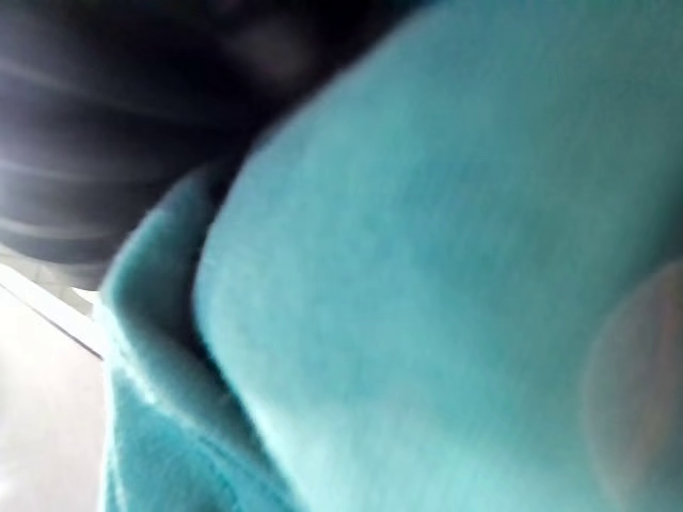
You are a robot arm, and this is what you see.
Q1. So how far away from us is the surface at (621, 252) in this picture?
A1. 7.0 centimeters

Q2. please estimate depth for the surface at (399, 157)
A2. 8.3 centimeters

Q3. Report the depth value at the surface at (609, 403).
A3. 6.7 centimeters

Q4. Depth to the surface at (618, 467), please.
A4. 6.6 centimeters

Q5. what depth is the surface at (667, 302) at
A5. 6.6 centimeters

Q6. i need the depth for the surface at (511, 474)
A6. 7.0 centimeters

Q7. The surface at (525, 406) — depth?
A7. 7.0 centimeters

